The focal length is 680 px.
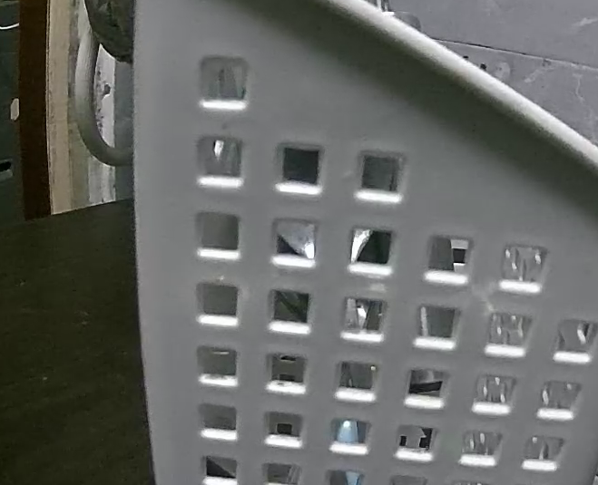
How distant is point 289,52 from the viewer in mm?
80

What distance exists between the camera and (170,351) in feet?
0.319

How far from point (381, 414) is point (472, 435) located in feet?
0.048

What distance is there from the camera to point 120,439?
0.252 m

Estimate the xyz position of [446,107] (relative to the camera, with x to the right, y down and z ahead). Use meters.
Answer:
(0.017, -0.016, 0.079)

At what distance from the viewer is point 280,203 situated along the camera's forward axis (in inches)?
3.41

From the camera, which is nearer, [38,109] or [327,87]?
[327,87]

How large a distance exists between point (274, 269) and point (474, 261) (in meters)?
0.026

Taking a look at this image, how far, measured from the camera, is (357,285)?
8.9cm

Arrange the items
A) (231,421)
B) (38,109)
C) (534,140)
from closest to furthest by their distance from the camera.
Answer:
(534,140)
(231,421)
(38,109)

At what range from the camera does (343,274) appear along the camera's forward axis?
89 mm

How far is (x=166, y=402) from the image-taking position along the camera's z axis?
0.331 ft

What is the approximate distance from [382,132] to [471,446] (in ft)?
0.162

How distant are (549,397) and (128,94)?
2.456ft

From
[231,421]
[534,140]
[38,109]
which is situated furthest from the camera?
[38,109]

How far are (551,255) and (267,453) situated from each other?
0.052m

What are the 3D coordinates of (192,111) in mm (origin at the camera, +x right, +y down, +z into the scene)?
(-14, -17, 85)

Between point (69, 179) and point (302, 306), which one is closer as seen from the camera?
point (302, 306)

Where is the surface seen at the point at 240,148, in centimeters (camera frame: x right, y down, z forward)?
(-0.7, -1.2, 8.6)

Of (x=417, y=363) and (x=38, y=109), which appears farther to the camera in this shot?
(x=38, y=109)

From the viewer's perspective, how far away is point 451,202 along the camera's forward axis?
0.083 metres

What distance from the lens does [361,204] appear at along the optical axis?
8.5cm

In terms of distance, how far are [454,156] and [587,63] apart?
464 millimetres
